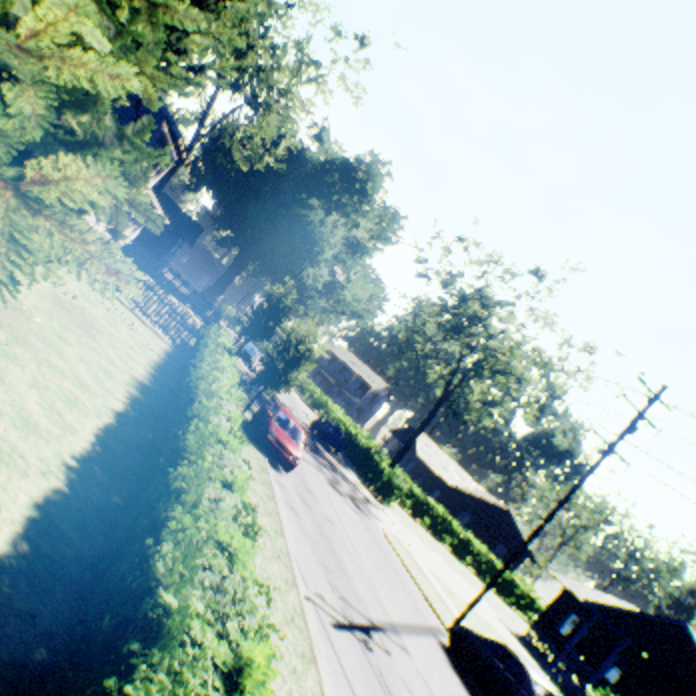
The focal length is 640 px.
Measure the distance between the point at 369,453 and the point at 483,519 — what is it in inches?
872

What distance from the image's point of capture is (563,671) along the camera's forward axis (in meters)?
37.5

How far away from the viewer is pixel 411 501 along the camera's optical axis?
6085cm

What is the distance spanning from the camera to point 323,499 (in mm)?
27510

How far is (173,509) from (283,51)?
168 ft

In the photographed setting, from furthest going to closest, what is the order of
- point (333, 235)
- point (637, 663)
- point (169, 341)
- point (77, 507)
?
point (333, 235) → point (637, 663) → point (169, 341) → point (77, 507)

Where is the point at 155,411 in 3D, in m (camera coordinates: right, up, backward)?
(-5.24, -1.66, -16.78)

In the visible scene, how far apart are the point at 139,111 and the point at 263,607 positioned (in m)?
31.5

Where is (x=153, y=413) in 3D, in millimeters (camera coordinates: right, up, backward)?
(-5185, -1682, -16445)

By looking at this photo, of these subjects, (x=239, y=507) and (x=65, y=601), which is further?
(x=239, y=507)

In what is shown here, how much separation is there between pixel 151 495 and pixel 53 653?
8.46 ft

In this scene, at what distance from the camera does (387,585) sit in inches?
909

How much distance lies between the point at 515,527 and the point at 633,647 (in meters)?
31.8

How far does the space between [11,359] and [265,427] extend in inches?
567

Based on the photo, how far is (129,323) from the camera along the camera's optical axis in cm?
2502

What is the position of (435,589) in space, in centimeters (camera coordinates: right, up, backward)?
(360, -1074, -3124)

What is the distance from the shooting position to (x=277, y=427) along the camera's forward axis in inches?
997

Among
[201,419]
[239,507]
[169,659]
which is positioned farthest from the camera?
[201,419]

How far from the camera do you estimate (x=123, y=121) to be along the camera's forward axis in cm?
3171

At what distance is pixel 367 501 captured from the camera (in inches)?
1589

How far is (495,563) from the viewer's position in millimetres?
62844

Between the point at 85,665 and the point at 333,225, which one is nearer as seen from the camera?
the point at 85,665

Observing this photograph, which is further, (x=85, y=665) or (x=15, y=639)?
(x=15, y=639)
